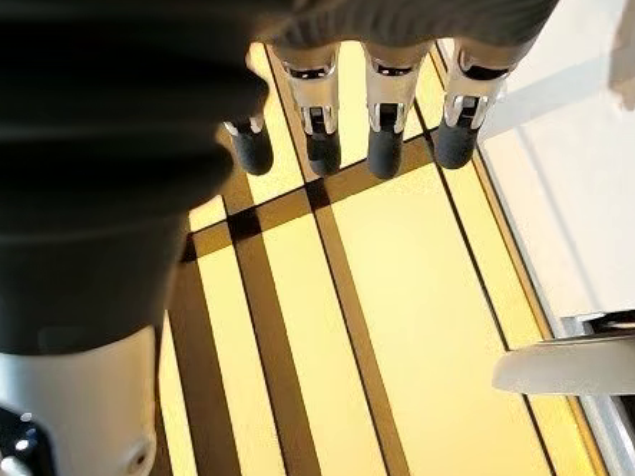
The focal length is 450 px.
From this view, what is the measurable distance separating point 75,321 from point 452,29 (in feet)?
0.277

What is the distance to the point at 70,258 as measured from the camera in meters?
0.059

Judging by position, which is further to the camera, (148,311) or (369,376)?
(369,376)

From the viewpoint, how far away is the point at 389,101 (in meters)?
0.153

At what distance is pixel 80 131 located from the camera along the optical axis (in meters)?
0.054

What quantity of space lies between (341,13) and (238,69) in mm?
31

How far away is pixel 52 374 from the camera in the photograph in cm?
6.5

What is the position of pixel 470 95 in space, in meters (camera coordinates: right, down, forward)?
(0.044, -0.040, 0.134)

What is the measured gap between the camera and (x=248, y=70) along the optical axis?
6.7 cm

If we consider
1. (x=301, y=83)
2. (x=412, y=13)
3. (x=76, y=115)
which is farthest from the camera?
(x=301, y=83)

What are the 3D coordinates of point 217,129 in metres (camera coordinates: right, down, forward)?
(-0.015, -0.016, 0.068)

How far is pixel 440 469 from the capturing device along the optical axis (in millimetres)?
773

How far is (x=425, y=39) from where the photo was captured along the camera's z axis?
98 mm

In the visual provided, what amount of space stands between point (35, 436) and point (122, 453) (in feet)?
0.045

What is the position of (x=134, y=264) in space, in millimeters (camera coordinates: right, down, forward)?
(-26, 4, 64)

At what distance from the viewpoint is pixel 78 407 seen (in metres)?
0.068

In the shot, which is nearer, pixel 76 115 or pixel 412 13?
pixel 76 115

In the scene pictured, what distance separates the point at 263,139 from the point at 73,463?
0.124m

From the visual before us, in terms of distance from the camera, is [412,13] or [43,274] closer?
[43,274]

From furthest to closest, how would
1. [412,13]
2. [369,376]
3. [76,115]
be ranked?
[369,376]
[412,13]
[76,115]

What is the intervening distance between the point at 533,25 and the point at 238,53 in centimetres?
6.2

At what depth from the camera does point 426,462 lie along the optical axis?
78.2 centimetres

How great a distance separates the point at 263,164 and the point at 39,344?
13.0 cm
